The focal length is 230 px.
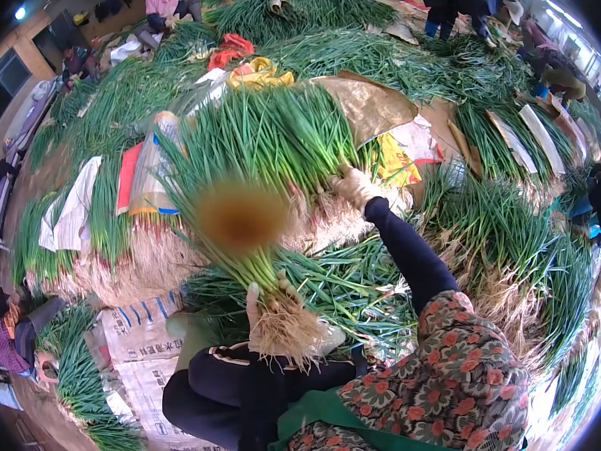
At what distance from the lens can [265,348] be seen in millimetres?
340

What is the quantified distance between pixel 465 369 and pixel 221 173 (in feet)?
2.313

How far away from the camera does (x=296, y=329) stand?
32.1 centimetres

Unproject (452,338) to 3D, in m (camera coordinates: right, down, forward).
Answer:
(0.172, 0.127, 0.197)

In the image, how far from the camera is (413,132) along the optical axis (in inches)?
39.04

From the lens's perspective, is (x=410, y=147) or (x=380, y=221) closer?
(x=380, y=221)

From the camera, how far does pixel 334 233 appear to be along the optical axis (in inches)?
25.52

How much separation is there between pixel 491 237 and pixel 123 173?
136.0 cm

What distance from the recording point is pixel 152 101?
1.129 metres

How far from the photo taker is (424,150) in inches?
37.99

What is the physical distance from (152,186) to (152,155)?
0.423 ft

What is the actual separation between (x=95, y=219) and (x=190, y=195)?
0.436m

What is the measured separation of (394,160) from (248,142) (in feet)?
1.647

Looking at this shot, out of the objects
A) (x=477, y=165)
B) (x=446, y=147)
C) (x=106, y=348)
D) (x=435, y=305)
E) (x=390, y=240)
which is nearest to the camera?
(x=435, y=305)

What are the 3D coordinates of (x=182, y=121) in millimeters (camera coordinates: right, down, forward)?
(-424, -377, 693)

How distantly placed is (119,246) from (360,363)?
786mm

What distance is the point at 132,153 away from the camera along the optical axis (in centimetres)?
76.4

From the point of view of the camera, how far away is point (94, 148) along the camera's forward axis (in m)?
1.077

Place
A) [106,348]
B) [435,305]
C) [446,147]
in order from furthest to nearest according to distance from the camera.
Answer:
[446,147]
[106,348]
[435,305]

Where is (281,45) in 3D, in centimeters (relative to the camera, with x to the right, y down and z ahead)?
(-13.8, -134.5, 133.2)

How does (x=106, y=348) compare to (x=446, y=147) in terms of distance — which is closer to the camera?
(x=106, y=348)

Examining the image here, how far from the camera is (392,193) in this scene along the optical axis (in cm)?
69.5
